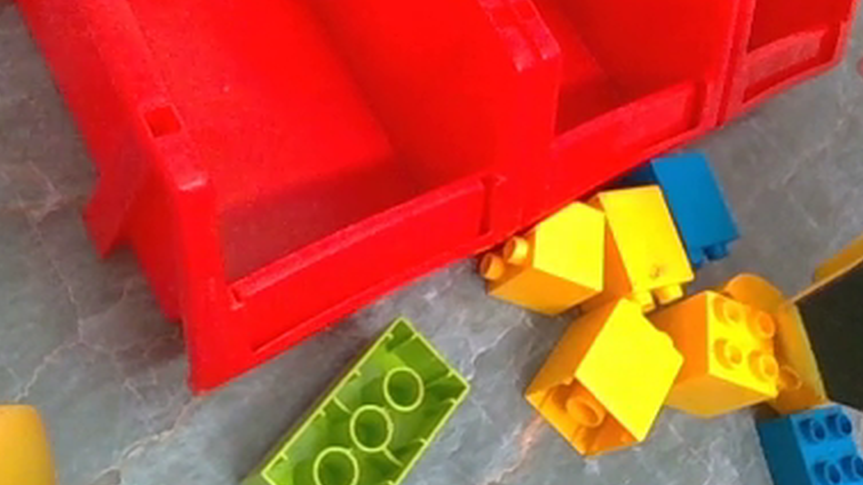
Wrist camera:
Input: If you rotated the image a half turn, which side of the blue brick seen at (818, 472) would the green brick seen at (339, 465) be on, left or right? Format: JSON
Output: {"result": "right"}
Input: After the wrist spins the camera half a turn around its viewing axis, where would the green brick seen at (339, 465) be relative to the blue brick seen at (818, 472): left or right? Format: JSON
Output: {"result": "right"}
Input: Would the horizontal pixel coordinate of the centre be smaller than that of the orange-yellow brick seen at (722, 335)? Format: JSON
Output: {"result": "yes"}
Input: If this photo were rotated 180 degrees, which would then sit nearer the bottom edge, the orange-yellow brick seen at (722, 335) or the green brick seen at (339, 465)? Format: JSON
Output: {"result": "the orange-yellow brick"}
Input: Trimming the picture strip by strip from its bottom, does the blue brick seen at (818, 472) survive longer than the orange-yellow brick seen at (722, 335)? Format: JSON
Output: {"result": "no"}
